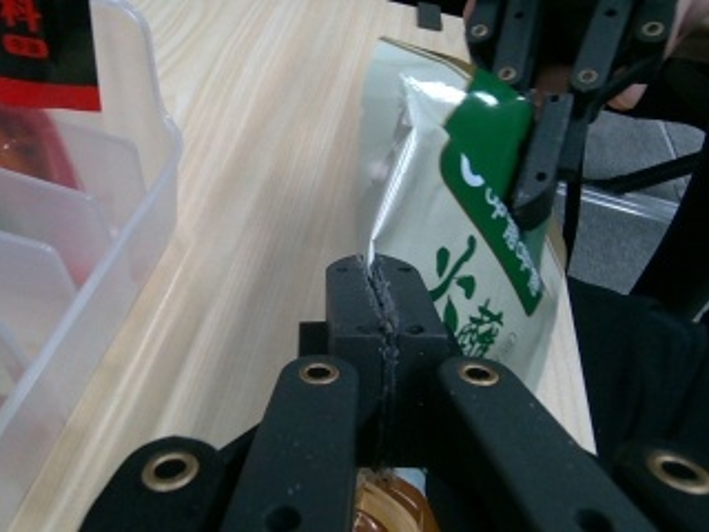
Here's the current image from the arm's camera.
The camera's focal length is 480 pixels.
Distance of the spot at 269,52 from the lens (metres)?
It's roughly 0.335 m from the lens.

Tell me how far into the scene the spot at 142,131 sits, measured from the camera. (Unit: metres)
It's roughly 0.189 m from the lens.

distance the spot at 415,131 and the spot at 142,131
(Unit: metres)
0.131 m

